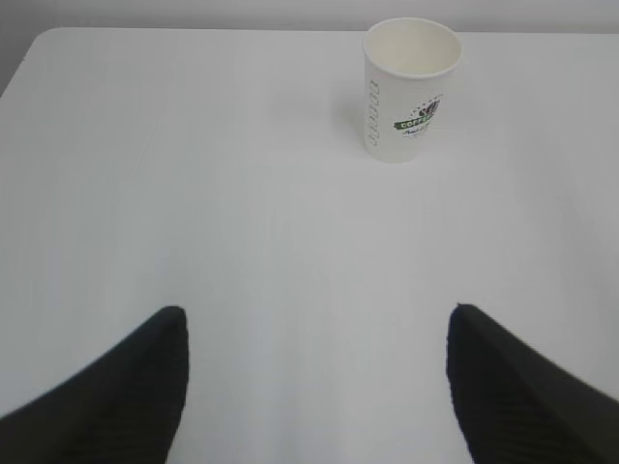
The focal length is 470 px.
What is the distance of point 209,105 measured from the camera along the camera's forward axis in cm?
53.0

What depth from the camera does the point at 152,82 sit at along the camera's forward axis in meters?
0.550

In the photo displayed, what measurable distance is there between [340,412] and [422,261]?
0.146 meters

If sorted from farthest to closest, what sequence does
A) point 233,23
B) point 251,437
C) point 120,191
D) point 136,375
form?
1. point 233,23
2. point 120,191
3. point 251,437
4. point 136,375

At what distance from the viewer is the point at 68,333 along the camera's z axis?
14.22 inches

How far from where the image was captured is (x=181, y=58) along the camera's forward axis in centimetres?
58.0

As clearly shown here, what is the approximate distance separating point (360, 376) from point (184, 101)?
353 millimetres

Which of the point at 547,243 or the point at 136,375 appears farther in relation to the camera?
the point at 547,243

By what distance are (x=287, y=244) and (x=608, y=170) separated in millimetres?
333

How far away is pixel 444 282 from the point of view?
0.397 m

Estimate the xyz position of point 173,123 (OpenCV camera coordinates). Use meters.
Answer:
(-0.145, -0.100, 0.510)

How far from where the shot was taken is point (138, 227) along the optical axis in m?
0.423

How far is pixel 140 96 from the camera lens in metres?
0.535

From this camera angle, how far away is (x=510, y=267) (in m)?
0.408

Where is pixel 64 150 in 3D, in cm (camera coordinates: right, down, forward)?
(-24.6, -6.6, 48.0)

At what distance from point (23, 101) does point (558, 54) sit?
2.088 ft

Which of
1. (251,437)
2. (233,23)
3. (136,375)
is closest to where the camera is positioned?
(136,375)

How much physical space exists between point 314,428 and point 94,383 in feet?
0.895

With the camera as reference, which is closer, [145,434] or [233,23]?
[145,434]

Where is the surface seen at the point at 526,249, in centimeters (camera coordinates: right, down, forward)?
(19.0, 2.9, 42.0)

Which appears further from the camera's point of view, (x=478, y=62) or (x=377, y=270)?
(x=478, y=62)

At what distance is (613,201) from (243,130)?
0.372 metres

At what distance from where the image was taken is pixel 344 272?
402mm
